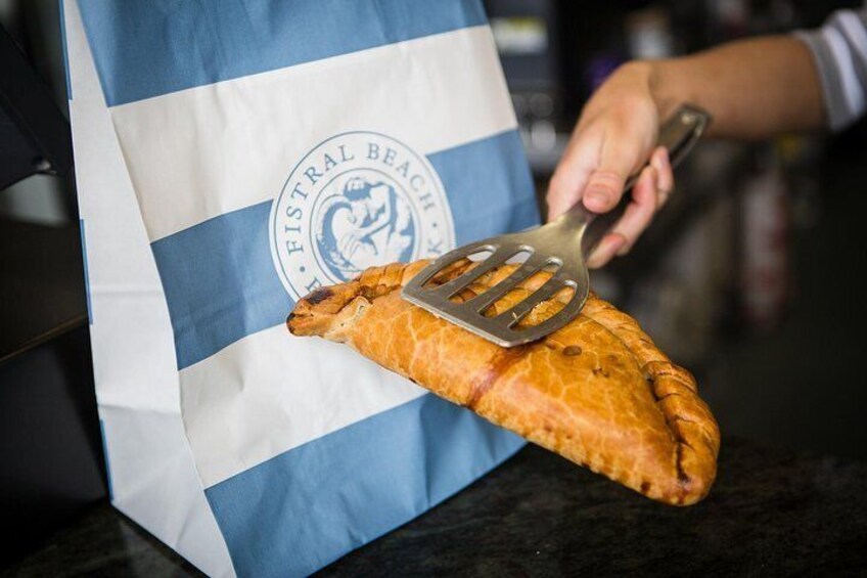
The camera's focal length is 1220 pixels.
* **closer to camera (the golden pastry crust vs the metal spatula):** the golden pastry crust
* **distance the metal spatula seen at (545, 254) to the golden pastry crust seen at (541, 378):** 10.8 cm
